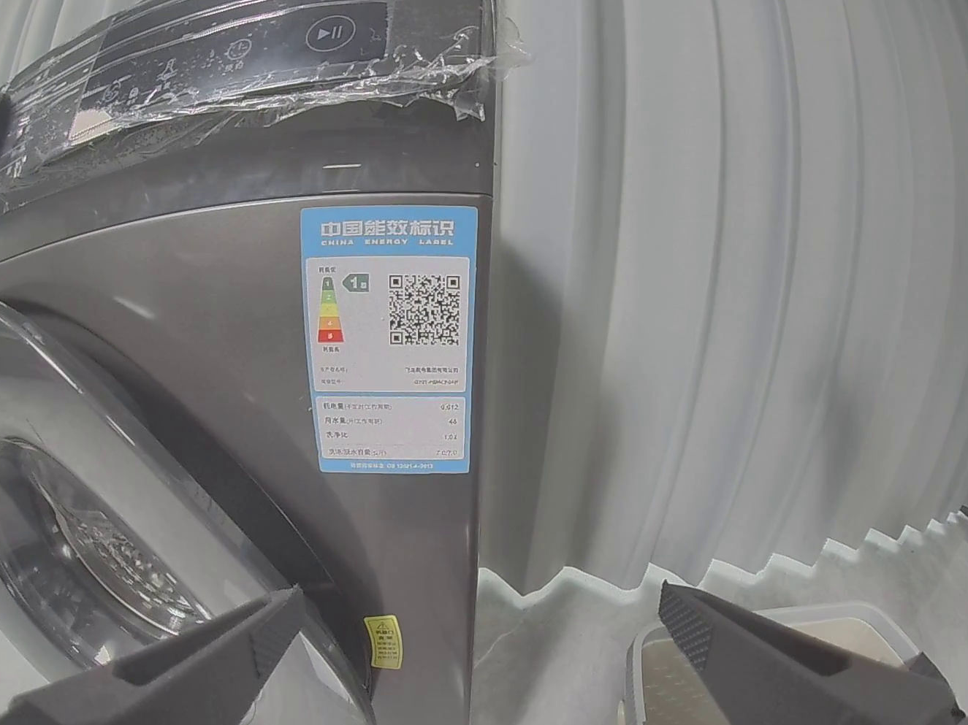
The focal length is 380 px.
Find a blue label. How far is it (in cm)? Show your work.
Location: (390, 341)
Edges: (306, 337), (472, 340)
Size in pixels = sqrt((472 - 306)^2 + (340 - 337)^2) = 166 px
True size ≈ 6.6 cm
Depth = focal length * true size / size in pixels = 380 * 6.6 / 166 = 15.1 cm
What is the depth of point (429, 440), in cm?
16.0
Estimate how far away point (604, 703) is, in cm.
55.4
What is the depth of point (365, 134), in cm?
11.6
